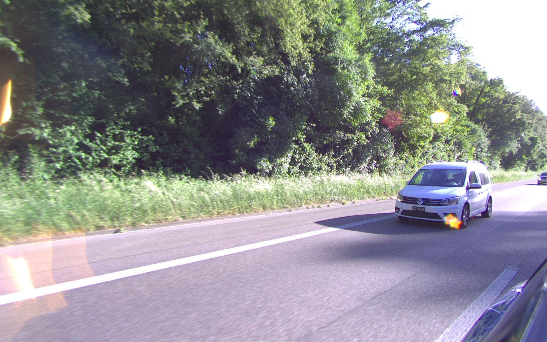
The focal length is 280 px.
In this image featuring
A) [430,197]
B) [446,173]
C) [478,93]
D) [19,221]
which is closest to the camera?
[19,221]

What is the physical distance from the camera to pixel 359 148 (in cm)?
1997

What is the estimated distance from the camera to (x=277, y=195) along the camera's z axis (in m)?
10.5

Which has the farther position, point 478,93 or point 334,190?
point 478,93

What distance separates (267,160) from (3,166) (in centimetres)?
1049

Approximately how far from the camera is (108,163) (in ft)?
31.9

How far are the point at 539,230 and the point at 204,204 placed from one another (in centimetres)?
884

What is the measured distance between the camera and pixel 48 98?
8.99m

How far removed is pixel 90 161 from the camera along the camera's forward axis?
9.52 m

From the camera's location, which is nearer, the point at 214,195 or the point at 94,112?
the point at 214,195

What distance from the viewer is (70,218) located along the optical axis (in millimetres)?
6398

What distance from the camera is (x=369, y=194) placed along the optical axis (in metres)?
14.3

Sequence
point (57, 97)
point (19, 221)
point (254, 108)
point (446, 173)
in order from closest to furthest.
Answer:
point (19, 221), point (57, 97), point (446, 173), point (254, 108)

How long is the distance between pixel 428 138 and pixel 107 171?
25720 millimetres

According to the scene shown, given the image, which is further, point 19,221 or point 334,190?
point 334,190

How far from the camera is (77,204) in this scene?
6.75m

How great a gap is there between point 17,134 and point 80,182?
245 centimetres

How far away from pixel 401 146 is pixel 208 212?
21488 mm

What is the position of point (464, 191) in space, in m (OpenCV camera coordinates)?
(5.22, 0.62, 7.58)

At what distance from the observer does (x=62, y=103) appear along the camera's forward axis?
9.61 meters

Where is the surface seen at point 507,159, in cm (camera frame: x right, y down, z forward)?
(4692, -150, 5583)

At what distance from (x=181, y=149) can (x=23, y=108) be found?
5106 mm

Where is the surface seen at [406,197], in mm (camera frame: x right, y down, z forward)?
(3973, 834, 8205)
